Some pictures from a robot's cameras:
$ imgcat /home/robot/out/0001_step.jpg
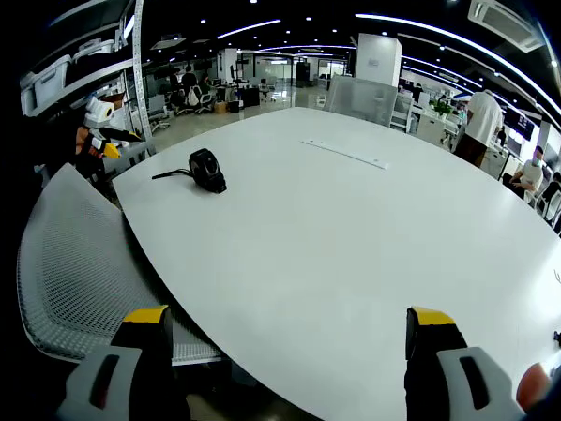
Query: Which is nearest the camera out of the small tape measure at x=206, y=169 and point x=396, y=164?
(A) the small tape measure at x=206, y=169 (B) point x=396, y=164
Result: (A)
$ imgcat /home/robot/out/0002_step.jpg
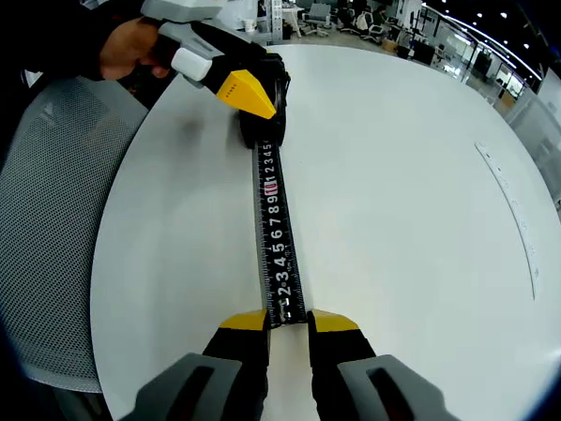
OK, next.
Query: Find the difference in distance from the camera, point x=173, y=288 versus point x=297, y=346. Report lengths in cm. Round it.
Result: 2 centimeters
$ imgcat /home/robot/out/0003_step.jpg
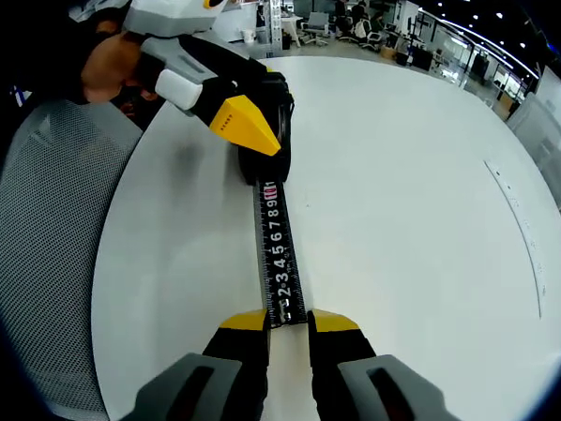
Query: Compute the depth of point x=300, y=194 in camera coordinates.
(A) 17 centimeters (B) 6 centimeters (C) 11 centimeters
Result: (A)
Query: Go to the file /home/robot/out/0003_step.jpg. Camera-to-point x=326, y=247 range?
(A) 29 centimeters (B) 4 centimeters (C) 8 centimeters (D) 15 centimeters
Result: (D)
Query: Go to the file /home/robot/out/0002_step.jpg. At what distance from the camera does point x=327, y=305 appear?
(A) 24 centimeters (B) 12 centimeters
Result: (B)
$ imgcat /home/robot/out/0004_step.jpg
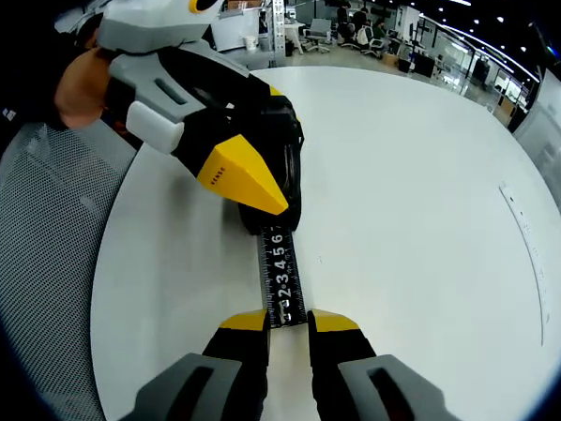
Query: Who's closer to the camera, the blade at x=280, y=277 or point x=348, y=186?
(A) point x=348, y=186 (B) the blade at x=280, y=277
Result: (B)
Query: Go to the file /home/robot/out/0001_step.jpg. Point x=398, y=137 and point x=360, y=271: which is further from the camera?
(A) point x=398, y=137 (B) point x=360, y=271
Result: (A)
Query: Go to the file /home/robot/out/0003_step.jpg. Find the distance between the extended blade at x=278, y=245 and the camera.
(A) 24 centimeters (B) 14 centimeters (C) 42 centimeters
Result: (B)
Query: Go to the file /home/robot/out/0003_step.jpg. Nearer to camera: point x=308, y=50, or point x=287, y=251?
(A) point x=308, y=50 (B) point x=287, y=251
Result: (B)
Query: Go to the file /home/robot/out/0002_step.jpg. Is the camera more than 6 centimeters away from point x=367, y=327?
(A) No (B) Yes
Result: (B)
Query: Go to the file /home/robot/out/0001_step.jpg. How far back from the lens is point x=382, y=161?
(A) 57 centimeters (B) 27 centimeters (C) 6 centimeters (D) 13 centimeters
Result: (A)
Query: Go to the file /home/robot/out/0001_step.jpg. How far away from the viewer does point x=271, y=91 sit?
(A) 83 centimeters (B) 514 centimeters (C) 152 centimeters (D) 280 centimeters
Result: (B)
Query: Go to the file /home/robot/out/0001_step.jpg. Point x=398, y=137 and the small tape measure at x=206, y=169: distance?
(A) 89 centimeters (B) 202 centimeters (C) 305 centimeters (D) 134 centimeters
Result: (A)
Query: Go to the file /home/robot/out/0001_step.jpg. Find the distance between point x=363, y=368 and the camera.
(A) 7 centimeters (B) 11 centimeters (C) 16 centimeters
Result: (C)
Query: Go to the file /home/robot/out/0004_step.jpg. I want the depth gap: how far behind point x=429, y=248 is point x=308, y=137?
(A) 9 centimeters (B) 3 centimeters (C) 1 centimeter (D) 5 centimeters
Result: (A)
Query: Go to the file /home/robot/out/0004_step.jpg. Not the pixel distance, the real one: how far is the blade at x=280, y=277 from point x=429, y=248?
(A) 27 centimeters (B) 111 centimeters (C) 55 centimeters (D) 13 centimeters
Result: (D)
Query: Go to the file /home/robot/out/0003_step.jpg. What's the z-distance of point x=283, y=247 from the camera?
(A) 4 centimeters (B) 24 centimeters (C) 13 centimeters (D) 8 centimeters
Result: (C)
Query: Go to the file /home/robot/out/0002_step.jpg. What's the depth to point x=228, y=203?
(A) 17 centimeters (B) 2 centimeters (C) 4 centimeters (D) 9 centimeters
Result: (A)
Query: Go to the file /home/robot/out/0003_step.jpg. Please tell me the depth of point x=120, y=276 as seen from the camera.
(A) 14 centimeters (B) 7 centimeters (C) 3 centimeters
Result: (A)
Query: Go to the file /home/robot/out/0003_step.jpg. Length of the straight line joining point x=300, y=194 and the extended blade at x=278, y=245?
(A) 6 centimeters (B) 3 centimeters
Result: (A)
